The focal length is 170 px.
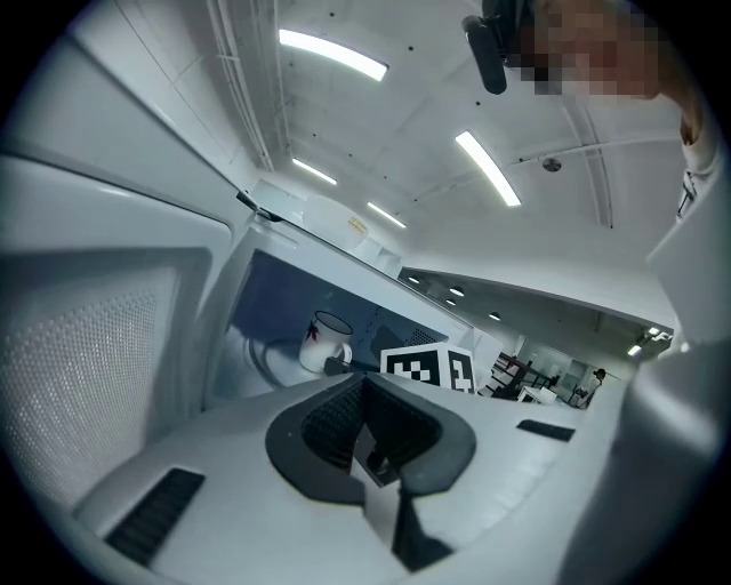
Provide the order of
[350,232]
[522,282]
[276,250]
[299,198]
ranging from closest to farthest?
[276,250] → [350,232] → [522,282] → [299,198]

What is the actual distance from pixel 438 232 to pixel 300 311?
5.08 metres

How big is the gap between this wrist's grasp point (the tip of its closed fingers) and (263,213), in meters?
0.15

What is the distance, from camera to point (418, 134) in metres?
2.35

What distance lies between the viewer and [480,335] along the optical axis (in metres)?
0.24

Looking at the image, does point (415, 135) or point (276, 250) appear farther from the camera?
point (415, 135)

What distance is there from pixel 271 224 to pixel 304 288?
284 mm

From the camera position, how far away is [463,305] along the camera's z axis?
5.27m

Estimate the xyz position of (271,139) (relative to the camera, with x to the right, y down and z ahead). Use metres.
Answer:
(-2.363, -3.783, 3.227)

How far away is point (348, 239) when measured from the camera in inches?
8.45

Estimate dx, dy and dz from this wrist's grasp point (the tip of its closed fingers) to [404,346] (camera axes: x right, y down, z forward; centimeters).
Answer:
(6.9, 5.7, 20.7)

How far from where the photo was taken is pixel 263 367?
0.23m

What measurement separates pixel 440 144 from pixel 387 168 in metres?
1.59

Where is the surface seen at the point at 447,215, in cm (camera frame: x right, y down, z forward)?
(221.6, -199.9, 419.6)

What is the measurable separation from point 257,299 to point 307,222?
0.24m

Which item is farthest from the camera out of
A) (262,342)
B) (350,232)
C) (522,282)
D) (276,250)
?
(522,282)

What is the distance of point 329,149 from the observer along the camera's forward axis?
12.290 feet

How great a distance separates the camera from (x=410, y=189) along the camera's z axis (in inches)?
158.97

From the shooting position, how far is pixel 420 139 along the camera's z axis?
2.46 m

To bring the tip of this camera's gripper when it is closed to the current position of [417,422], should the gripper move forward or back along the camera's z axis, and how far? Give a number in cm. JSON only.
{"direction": "back", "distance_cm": 5.1}

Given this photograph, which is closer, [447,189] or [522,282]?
[522,282]

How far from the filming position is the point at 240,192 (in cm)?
7.9

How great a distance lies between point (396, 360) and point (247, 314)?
0.31m

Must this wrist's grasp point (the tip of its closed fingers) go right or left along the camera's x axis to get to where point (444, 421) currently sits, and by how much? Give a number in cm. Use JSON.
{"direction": "right", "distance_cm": 2.1}

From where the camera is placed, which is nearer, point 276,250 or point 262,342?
point 276,250

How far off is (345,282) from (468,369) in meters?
0.16

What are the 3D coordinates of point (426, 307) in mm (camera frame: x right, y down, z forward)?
(79, 24, 212)
